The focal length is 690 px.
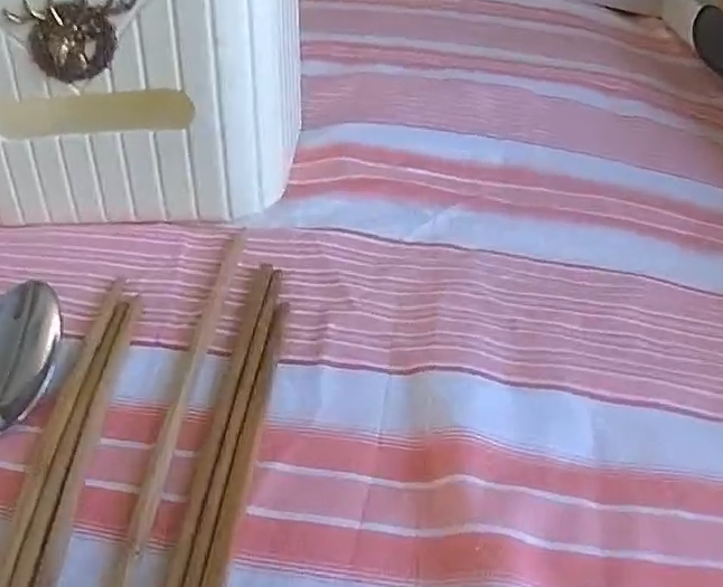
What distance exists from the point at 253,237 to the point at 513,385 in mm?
132

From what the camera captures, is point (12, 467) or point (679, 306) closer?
point (12, 467)

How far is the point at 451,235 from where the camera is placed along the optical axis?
307 mm

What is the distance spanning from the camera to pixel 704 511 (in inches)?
7.68

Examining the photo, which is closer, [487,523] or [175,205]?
[487,523]

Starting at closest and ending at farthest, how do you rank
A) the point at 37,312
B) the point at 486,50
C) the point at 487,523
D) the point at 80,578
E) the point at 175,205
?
the point at 80,578
the point at 487,523
the point at 37,312
the point at 175,205
the point at 486,50

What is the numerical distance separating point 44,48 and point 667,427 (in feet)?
0.925

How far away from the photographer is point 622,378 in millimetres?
240

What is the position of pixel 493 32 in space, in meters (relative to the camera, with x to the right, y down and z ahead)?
(0.114, -0.229, 0.562)

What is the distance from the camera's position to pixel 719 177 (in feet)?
1.258

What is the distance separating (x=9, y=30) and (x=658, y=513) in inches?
11.99

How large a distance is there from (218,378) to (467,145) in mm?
210

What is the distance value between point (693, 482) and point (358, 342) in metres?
0.128

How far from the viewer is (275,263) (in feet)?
0.944

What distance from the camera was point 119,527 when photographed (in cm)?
18.4

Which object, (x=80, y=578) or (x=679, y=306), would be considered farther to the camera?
(x=679, y=306)

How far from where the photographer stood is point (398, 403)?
22.7cm

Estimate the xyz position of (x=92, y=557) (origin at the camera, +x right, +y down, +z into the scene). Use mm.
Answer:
(-77, 74, 175)

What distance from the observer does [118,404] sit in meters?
0.222

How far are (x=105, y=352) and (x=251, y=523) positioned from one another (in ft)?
0.304

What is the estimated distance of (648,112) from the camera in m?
0.448

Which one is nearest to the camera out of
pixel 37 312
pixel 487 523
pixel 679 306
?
pixel 487 523

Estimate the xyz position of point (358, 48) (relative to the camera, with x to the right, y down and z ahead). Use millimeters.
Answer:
(0, -189, 506)
